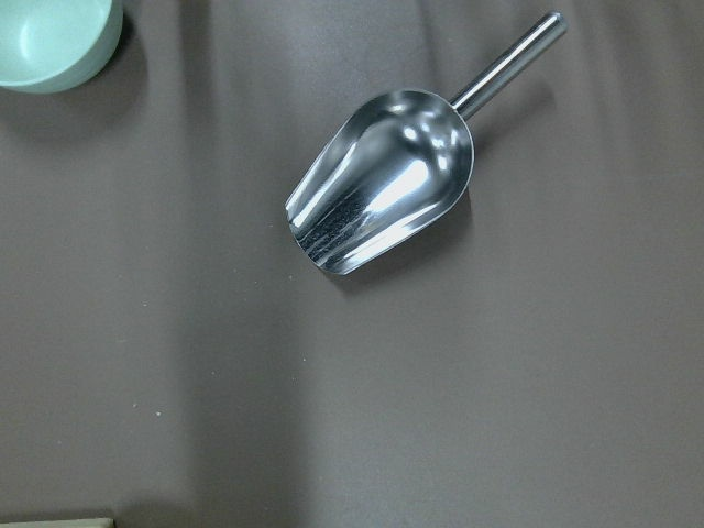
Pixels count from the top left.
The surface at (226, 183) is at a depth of 39.8 cm.
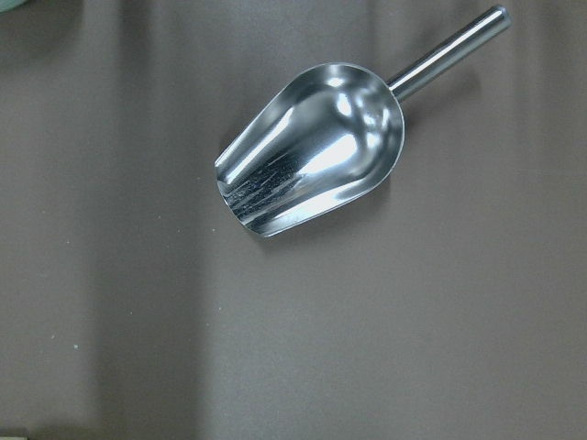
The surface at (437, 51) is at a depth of 29.1 cm.
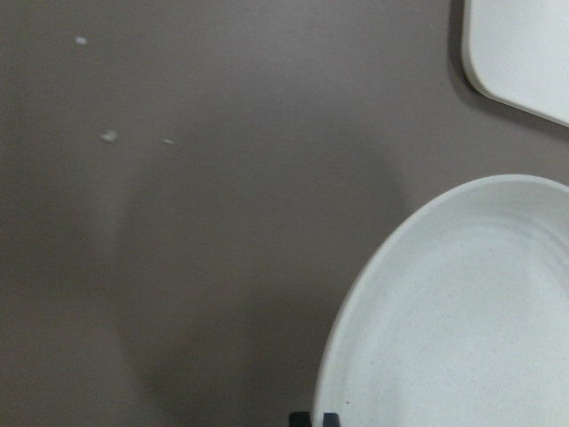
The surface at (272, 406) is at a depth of 23.7 cm.
